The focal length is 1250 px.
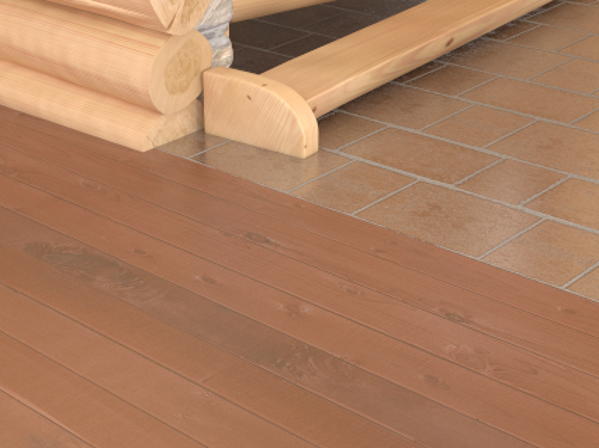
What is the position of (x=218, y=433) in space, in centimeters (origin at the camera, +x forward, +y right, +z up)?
(325, -21, -54)

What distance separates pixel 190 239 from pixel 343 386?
104 centimetres

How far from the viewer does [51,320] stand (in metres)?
3.77

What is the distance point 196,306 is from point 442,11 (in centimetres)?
275

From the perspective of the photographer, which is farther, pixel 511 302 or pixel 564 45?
pixel 564 45

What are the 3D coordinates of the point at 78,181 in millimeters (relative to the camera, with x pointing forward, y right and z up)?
(4738, -849, 162)

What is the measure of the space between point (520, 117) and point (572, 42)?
1097 mm

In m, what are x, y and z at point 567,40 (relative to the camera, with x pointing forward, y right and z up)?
(6.30, 1.30, 0.90)

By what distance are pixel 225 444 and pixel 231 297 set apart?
0.78m

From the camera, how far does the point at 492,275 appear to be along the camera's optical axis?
406cm

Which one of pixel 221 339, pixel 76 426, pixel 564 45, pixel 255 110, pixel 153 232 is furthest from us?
pixel 564 45

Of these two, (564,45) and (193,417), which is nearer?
(193,417)

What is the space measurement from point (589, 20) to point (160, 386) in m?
3.96

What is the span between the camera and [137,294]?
12.9 ft

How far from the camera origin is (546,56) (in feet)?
19.9

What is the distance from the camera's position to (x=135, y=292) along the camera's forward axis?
3937mm

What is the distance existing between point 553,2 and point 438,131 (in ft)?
6.79

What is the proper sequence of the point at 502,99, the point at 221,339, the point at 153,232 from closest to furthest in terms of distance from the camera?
the point at 221,339, the point at 153,232, the point at 502,99

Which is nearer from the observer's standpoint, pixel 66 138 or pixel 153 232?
pixel 153 232

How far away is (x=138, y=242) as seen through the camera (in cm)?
426

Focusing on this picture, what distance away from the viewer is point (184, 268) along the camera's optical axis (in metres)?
4.09

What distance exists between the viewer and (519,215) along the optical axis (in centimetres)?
447

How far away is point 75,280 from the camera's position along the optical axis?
401cm
